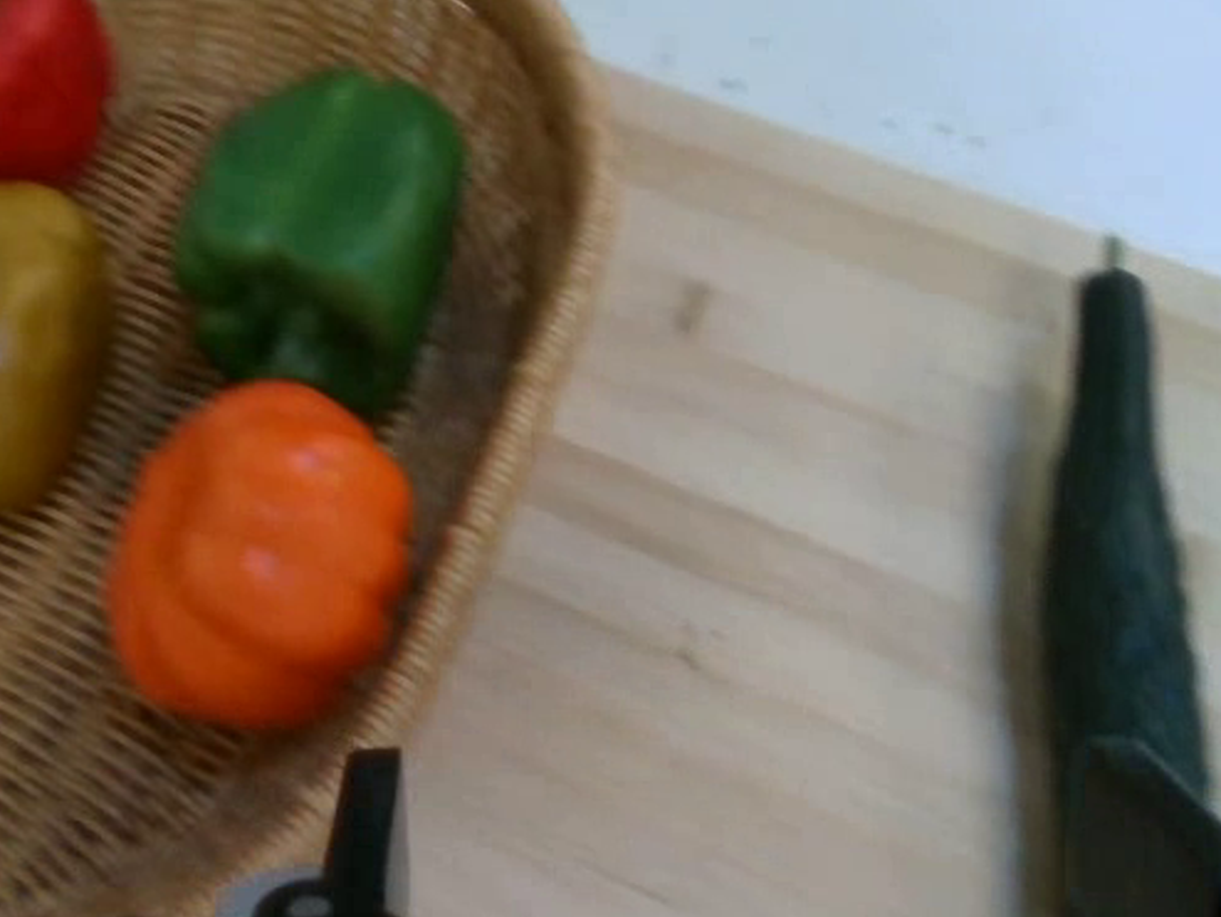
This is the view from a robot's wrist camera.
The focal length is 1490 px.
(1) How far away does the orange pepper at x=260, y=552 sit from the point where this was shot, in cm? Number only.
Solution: 32.7
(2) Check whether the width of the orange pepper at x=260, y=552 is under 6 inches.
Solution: yes
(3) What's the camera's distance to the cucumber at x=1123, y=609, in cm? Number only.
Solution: 36.1
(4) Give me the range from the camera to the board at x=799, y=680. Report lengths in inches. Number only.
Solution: 15.5
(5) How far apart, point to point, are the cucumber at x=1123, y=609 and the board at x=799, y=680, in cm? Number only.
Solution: 8.0
